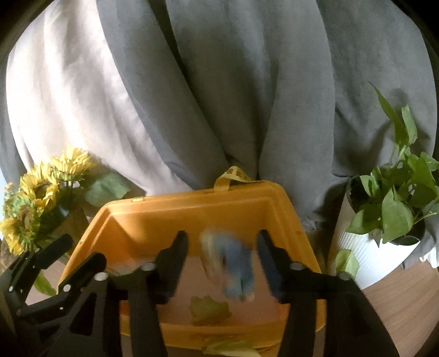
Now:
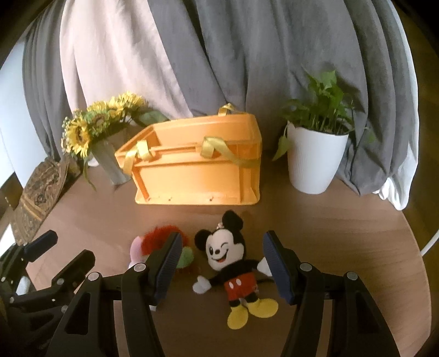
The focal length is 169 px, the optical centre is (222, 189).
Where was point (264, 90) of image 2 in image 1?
[304, 140]
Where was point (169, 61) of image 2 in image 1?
[126, 86]
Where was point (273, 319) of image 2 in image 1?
out of view
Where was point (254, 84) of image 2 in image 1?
[286, 128]
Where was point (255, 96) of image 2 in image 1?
[284, 150]
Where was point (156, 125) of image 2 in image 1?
[113, 206]
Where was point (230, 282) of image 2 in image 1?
out of view
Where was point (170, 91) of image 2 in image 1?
[130, 137]
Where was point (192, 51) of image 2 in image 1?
[154, 62]
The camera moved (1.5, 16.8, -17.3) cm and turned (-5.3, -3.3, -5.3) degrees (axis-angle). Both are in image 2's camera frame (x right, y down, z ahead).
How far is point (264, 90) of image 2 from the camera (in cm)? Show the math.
In image 1: (304, 140)
Lens distortion: too large to triangulate
Depth by eye ≈ 34.3 cm
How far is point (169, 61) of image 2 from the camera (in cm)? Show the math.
In image 1: (126, 86)
Lens distortion: too large to triangulate
Depth by eye ≈ 40.7 cm
